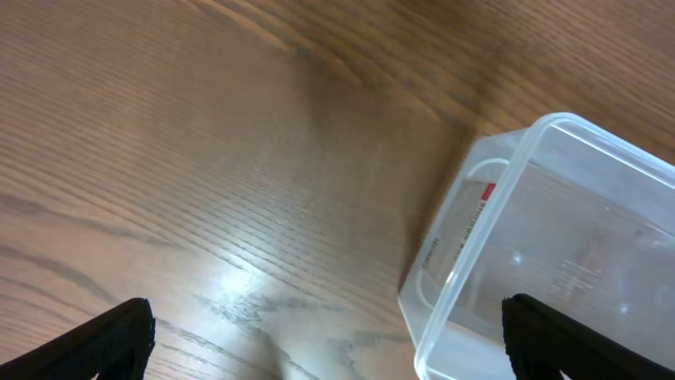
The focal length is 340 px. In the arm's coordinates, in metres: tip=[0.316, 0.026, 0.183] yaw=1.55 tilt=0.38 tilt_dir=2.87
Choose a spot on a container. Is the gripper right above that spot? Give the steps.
Container: pixel (552, 230)
Going straight down, the gripper lands at: (315, 211)
Offset right in the picture ≈ 0.214 m
Offset up in the picture ≈ -0.019 m
Picture right, in the arm's axes = (cos(yaw), sin(yaw)) = (cos(1.55), sin(1.55)) = (0.021, 1.000)
Picture up, in the arm's axes = (-sin(yaw), cos(yaw)) = (-1.000, 0.021)
Move = offset right × picture right + offset up × picture up = 0.214 × (0.021, 1.000) + (-0.019) × (-1.000, 0.021) = (0.023, 0.214) m
Goal = tip + move = (0.316, 0.026) + (0.023, 0.214) = (0.339, 0.240) m
Length of the move = √(0.023² + 0.214²) = 0.215 m
Lined up (within 0.02 m)? 0.215 ≥ 0.02, so no
